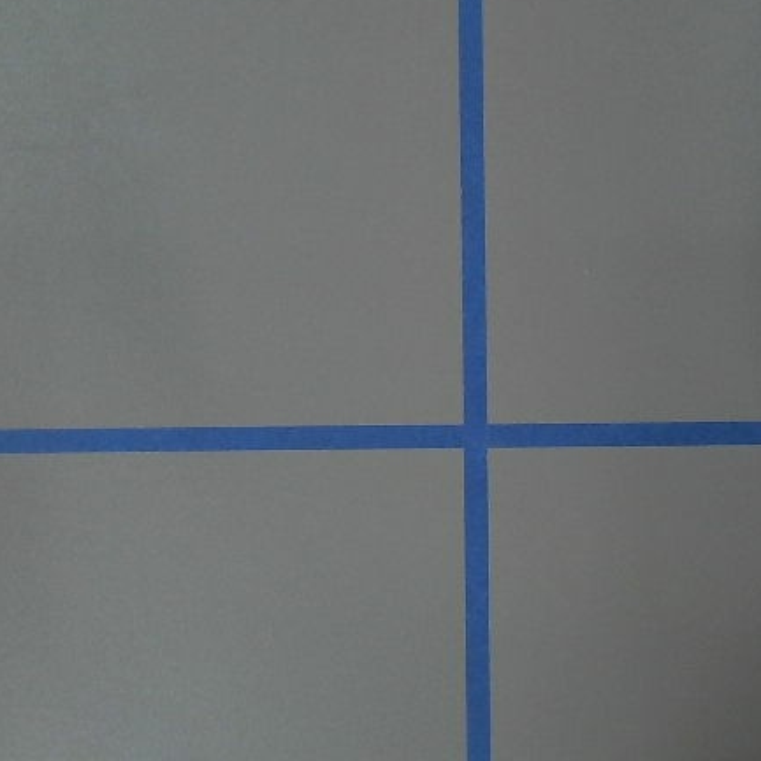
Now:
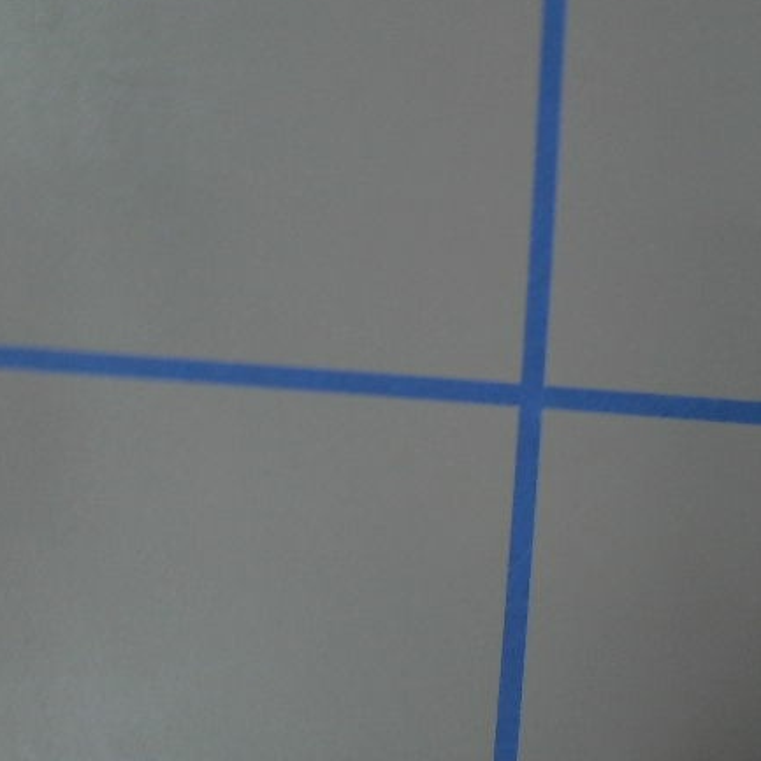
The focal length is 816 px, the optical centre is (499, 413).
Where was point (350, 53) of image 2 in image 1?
[268, 104]
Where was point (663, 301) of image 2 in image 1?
[602, 330]
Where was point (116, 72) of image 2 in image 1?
[32, 140]
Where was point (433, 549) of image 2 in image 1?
[387, 599]
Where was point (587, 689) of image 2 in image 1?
[555, 730]
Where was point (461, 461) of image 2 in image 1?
[410, 507]
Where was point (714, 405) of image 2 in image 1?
[661, 431]
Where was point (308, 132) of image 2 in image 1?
[231, 186]
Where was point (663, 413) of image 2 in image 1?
[610, 444]
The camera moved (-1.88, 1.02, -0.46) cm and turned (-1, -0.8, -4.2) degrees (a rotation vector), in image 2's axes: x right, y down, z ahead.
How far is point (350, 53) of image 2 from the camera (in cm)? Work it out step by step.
Same point in image 1: (268, 104)
Lens distortion: small
With the camera's turn undone = (268, 104) rotated by (1, 0.8, 4.2) degrees = (302, 73)
Parallax in x = 302 - 350 = -48 px
Pixels from centre = 302 - 499 = -197 px
Depth = (focal length * move right - pixels from centre * move ahead) / parallax = (816 * (-1.88) - (-197) * (-0.46)) / (-48) = (-1534.08 - 90.62) / (-48) = -1624.7 / (-48) = 33.8 cm
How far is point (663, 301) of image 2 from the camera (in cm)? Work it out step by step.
Same point in image 1: (602, 330)
Lens distortion: small
With the camera's turn undone = (602, 330) rotated by (1, 0.8, 4.2) degrees = (620, 324)
Parallax in x = 620 - 663 = -43 px
Pixels from centre = 620 - 499 = 121 px
Depth = (focal length * move right - pixels from centre * move ahead) / parallax = (816 * (-1.88) - 121 * (-0.46)) / (-43) = (-1534.08 - (-55.66)) / (-43) = -1478.42 / (-43) = 34.4 cm
